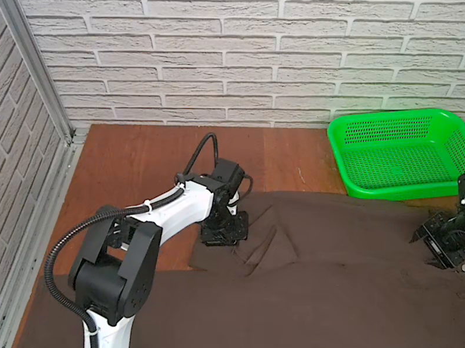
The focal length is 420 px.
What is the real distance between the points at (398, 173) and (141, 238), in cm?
82.1
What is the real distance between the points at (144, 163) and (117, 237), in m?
0.60
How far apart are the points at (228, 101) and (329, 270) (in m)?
0.55
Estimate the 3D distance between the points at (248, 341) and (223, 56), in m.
0.69
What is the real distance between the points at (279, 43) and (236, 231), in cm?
49.5
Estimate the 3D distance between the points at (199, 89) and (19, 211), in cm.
55.2
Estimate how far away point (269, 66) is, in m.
1.12
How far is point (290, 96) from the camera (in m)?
1.19
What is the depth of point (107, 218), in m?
0.56
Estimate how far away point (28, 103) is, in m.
1.07
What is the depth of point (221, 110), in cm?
122.6
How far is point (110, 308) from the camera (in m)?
0.54
